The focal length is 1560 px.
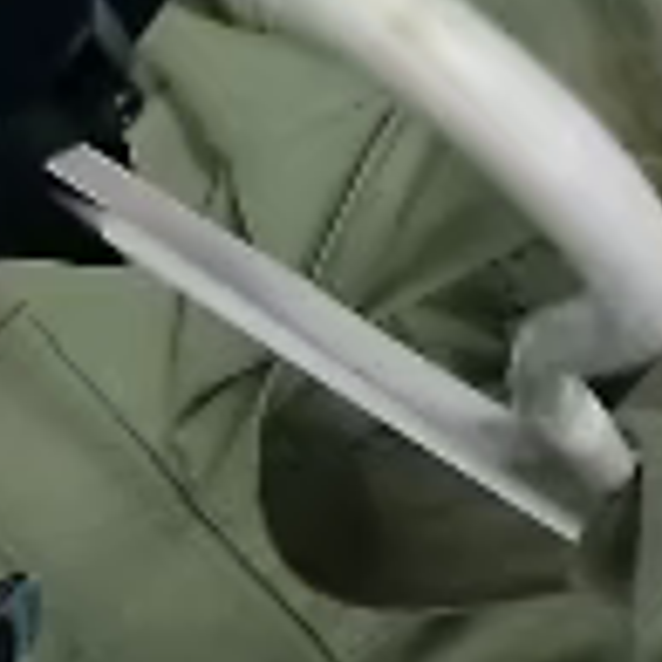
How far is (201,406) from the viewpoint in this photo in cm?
44.8

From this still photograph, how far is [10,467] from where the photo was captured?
46.4 cm

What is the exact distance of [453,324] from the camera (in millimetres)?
440

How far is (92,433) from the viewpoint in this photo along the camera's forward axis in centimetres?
45.7

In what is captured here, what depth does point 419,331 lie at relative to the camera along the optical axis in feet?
1.443

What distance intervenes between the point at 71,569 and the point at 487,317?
5.63 inches

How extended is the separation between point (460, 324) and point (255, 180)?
70 millimetres

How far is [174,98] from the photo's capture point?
44.1cm

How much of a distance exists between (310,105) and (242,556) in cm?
12.9

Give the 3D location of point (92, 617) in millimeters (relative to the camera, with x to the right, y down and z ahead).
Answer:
(-70, 85, 457)

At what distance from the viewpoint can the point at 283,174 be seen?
0.435 meters

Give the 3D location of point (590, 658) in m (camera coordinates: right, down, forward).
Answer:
(0.073, 0.092, 0.433)

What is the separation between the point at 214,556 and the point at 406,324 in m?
0.087

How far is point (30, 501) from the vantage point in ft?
1.520

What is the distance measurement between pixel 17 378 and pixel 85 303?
0.031 m

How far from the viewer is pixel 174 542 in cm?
45.2

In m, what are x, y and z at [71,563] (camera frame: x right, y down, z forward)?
(-0.077, 0.069, 0.459)

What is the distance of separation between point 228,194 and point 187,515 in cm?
9.3
